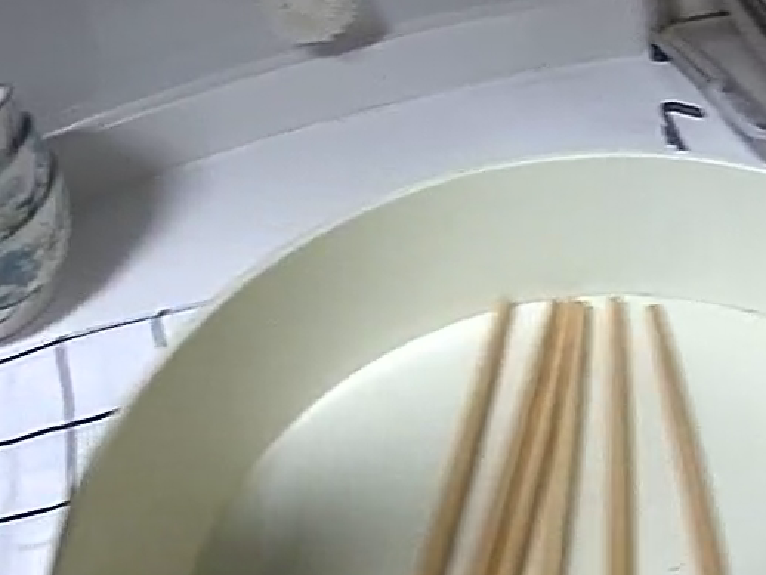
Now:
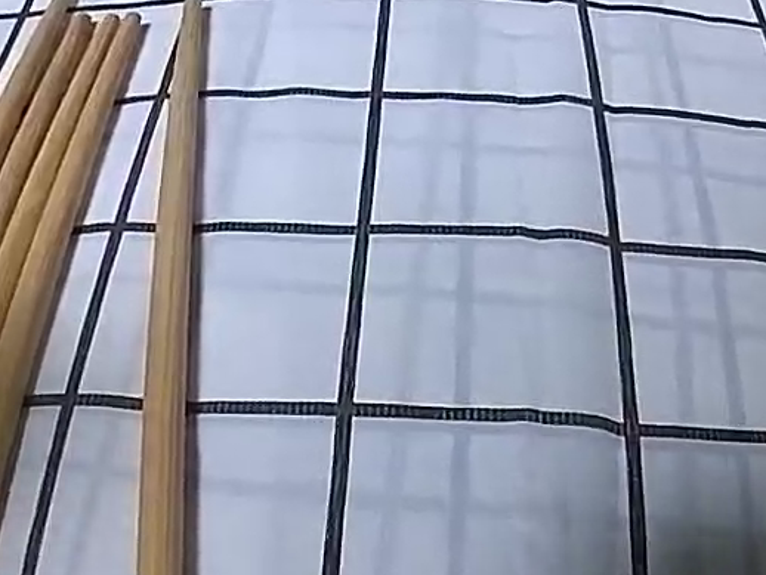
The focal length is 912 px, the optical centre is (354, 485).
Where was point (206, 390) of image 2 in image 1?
out of view
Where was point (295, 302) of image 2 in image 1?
out of view
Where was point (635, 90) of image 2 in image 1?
hidden
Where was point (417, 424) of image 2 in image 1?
out of view
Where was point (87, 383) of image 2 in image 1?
out of view
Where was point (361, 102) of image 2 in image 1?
out of view
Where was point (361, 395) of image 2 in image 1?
out of view
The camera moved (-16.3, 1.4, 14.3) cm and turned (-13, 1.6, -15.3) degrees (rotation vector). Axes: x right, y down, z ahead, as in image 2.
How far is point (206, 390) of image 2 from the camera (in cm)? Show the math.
Match in image 1: out of view, so can't triangulate
Depth ~ 14.8 cm
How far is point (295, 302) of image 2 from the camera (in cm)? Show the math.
Match in image 1: out of view, so can't triangulate
Depth ~ 15.5 cm
